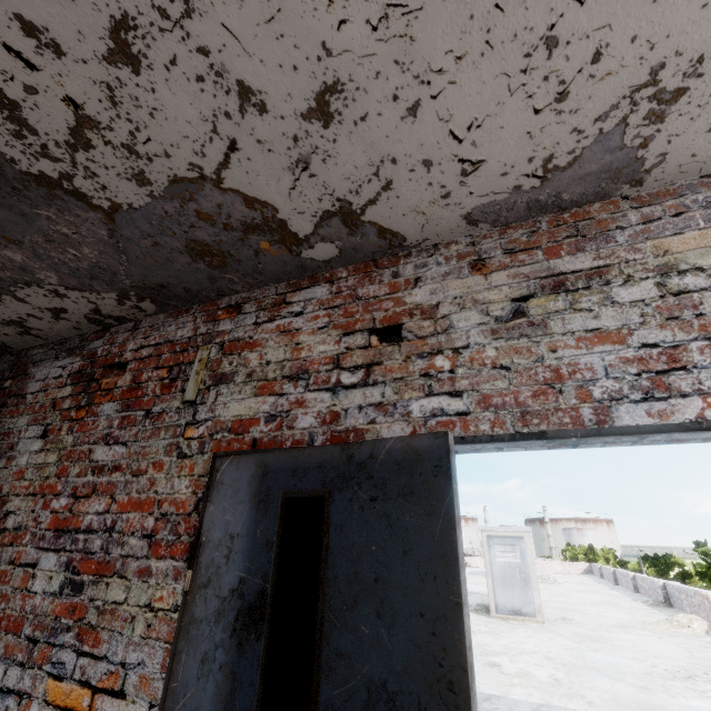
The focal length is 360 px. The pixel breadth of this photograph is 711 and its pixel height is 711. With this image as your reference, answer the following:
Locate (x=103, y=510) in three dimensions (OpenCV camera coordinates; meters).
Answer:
(-1.34, 0.83, 1.89)

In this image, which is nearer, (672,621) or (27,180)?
(27,180)

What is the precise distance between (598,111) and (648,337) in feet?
2.66

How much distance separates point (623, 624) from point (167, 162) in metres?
14.3

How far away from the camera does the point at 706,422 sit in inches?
42.8

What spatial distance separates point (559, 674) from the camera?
227 inches

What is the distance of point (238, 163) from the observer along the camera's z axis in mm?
1470

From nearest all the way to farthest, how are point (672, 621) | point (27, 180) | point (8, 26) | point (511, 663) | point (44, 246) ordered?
point (8, 26) → point (27, 180) → point (44, 246) → point (511, 663) → point (672, 621)

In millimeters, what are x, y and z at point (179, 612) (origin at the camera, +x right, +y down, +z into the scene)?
(-728, 1064, 1471)

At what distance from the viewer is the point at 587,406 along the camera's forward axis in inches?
48.8

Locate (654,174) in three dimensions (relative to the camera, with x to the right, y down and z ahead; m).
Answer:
(1.22, -0.74, 1.45)

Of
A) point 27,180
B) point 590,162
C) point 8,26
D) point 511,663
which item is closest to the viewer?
point 8,26

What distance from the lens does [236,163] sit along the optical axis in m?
1.47

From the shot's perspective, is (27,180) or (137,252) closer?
(27,180)

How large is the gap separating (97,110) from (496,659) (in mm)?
8891

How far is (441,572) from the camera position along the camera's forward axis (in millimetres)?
1014

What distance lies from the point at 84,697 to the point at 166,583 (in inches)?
20.3

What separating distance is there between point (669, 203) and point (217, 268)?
2165 millimetres

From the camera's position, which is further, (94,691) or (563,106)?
(94,691)

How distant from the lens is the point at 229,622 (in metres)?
1.33

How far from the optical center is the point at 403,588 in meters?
1.05

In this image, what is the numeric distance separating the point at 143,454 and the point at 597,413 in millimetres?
2158

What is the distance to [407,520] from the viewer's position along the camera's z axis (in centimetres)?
112
